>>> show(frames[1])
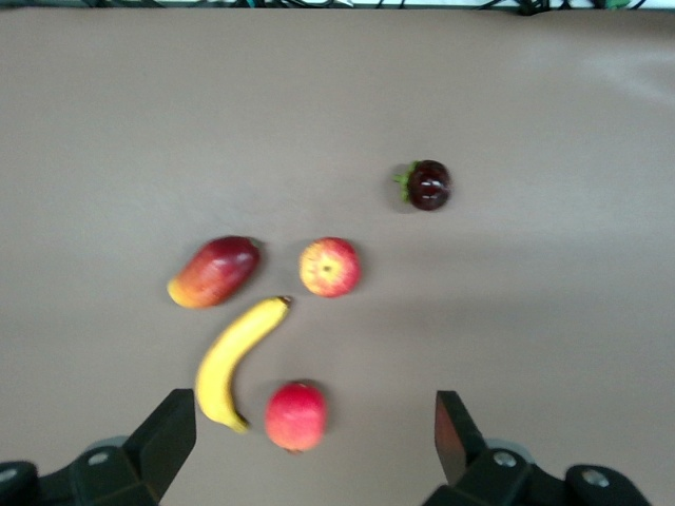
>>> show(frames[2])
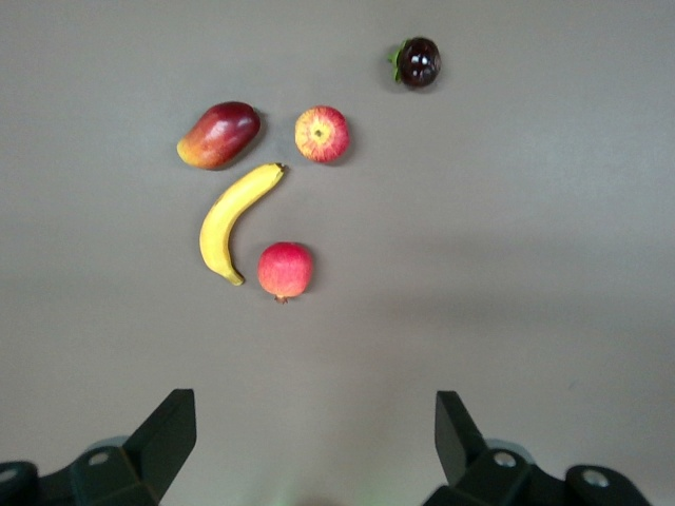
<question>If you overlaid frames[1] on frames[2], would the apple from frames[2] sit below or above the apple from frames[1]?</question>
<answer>above</answer>
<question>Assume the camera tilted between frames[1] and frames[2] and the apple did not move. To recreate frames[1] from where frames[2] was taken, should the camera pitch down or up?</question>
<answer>up</answer>
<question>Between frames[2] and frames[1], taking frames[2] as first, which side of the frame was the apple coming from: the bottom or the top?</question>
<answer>the top</answer>
